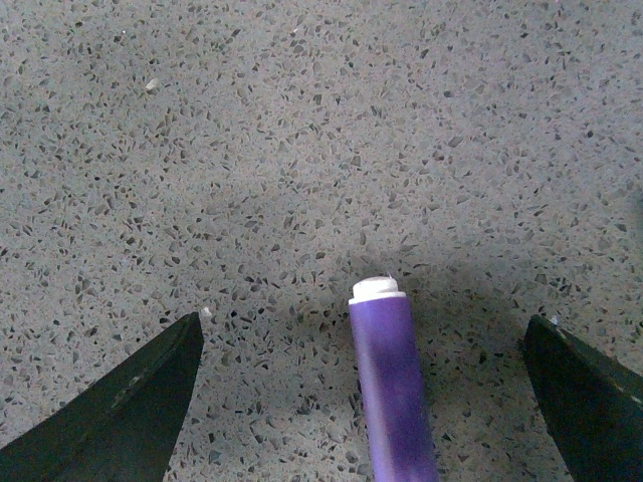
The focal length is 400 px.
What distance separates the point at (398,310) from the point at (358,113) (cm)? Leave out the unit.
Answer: 6.5
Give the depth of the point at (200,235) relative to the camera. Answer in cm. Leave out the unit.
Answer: 12.4
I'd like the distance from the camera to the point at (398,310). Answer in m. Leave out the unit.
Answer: 0.102
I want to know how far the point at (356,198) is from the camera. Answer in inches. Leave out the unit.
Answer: 4.8
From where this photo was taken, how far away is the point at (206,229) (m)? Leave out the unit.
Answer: 0.124
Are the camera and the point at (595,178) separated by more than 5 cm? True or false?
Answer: True
